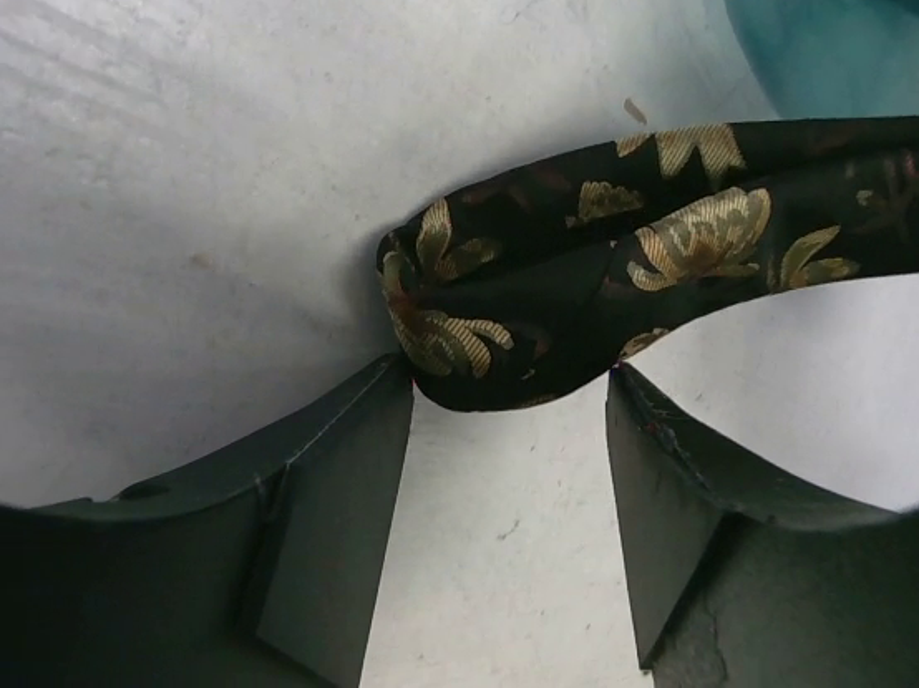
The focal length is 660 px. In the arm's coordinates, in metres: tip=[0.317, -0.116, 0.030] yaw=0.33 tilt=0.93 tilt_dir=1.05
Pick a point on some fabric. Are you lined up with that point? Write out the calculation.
Fabric: pixel (551, 269)
Spot straight below the gripper: (505, 372)
Error right in the image ≈ 0.001 m
Error up in the image ≈ 0.027 m
Image right, in the arm's axes = (cos(yaw), sin(yaw)) = (cos(0.33), sin(0.33)) = (0.946, 0.324)
Image up, in the arm's axes = (-sin(yaw), cos(yaw)) = (-0.324, 0.946)
Move = error right * image right + error up * image up = 0.001 * (0.946, 0.324) + 0.027 * (-0.324, 0.946) = (-0.008, 0.026) m
New position = tip + move = (0.317, -0.116) + (-0.008, 0.026) = (0.309, -0.090) m
Length of the move = sqrt((-0.008)^2 + 0.026^2) = 0.027 m
Lined up (within 0.02 m)? 0.027 >= 0.02, so no
